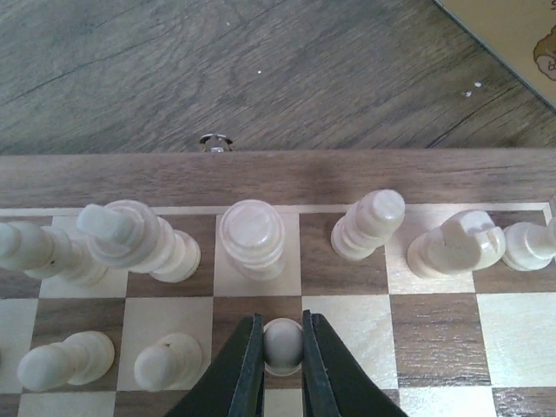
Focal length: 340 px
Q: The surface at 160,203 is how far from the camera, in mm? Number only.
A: 128
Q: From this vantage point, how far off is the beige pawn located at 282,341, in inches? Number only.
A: 3.5
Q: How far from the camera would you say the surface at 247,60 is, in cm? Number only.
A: 17.5
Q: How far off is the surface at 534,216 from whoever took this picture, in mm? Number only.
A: 127
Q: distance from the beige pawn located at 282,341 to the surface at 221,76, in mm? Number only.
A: 135
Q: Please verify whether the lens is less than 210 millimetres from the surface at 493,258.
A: Yes.
